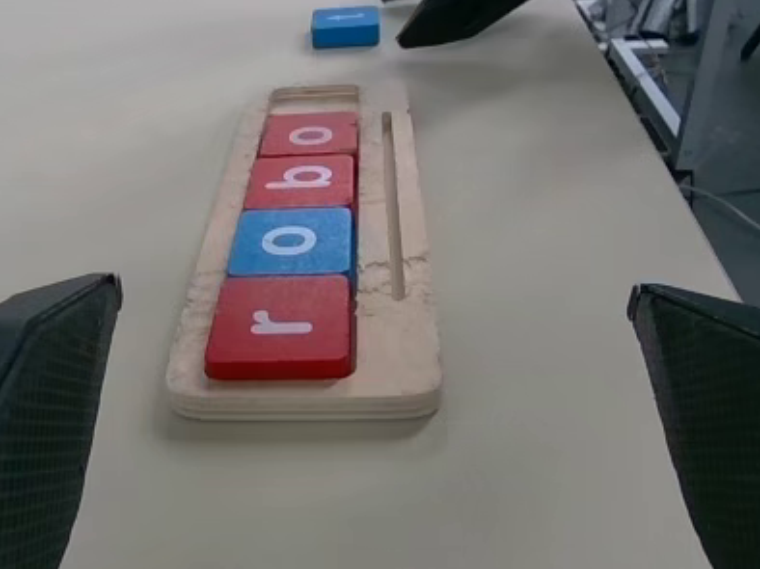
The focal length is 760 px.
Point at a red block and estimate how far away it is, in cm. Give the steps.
Position in the image: (278, 326)
Edge pixels: (213, 327), (352, 327)
Apparent size = 352 - 213 = 139 px
Real size ≈ 3.2 cm
Depth = focal length · real size / apparent size = 760 · 3.2 / 139 = 17.5 cm
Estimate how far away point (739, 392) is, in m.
0.077
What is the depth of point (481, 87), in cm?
30.0
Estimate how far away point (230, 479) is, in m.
0.155
